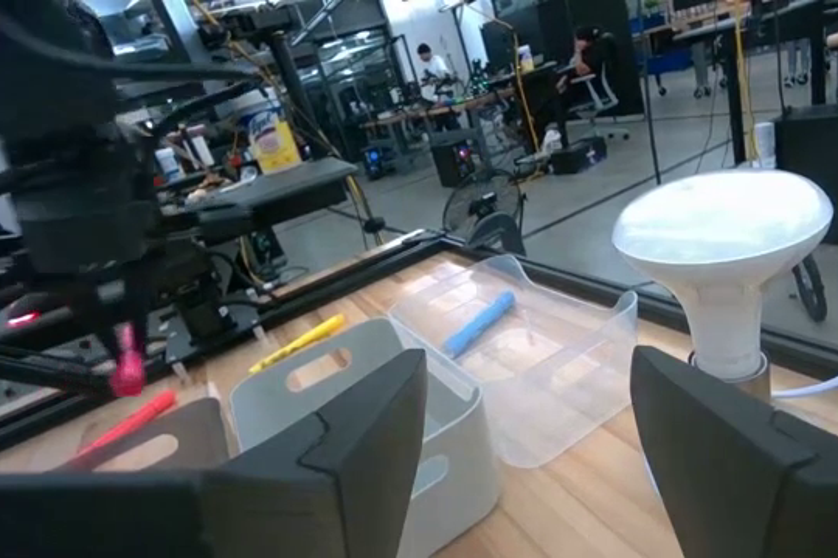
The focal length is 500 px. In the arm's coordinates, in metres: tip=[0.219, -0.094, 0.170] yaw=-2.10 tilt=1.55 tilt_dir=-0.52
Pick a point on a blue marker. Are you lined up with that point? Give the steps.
Blue marker: pixel (455, 343)
Where the gripper would land, going straight down: below the picture
Offset right in the picture ≈ -0.095 m
Offset up in the picture ≈ 0.363 m
Picture right, in the arm's axes = (cos(yaw), sin(yaw)) = (cos(-2.10), sin(-2.10)) = (-0.505, -0.863)
Picture up, in the arm's axes = (-sin(yaw), cos(yaw)) = (0.863, -0.505)
Move = offset right · picture right + offset up · picture up = -0.095 · (-0.505, -0.863) + 0.363 · (0.863, -0.505) = (0.361, -0.101) m
New position = tip + move = (0.219, -0.094) + (0.361, -0.101) = (0.580, -0.195) m
Length of the move = √(0.361² + (-0.101)²) = 0.375 m
Lined up (within 0.02 m)? 0.375 ≥ 0.02, so no
